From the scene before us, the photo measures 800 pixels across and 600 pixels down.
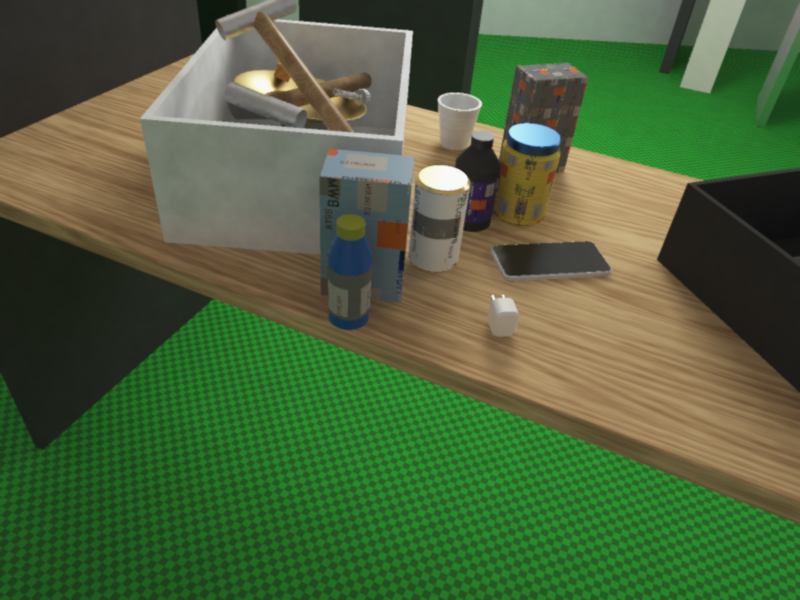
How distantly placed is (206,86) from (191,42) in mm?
499

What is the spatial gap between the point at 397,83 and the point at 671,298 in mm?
572

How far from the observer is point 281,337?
1.63 metres

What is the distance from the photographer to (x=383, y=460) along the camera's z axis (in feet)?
4.48

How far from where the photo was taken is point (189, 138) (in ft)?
2.43

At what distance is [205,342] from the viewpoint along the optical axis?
5.250 ft

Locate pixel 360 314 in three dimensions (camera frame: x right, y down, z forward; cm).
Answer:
(-4.5, 1.6, 72.2)

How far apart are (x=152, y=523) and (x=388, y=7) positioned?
168.6cm

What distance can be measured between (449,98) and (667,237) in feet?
1.47

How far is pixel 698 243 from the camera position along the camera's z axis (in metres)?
0.81

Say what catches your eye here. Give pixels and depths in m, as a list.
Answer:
- cup (456, 120): 1.056 m
- box (547, 101): 0.966 m

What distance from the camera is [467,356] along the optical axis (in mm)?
712

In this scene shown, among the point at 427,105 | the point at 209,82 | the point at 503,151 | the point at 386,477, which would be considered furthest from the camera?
the point at 427,105

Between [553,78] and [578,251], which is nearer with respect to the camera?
[578,251]

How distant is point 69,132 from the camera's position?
105.1 centimetres

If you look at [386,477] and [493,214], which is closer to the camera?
[493,214]

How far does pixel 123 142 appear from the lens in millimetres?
1037

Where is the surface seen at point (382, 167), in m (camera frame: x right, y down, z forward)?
(-0.019, -0.144, 0.697)
